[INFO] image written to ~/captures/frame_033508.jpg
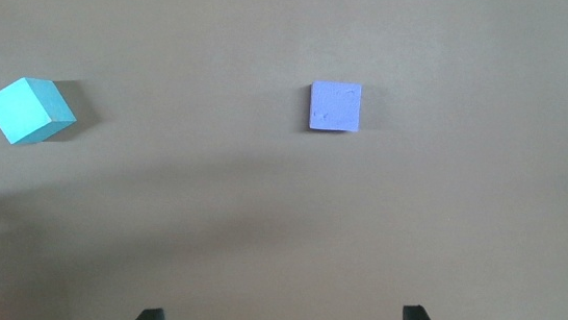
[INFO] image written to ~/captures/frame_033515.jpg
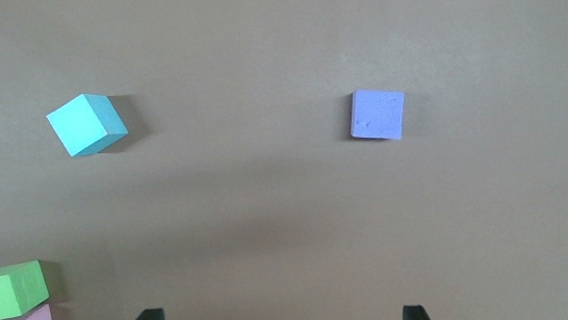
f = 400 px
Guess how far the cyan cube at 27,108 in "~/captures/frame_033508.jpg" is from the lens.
0.486 meters
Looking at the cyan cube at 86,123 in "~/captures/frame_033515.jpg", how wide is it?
0.084 meters
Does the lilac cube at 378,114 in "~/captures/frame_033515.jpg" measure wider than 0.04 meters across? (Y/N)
Y
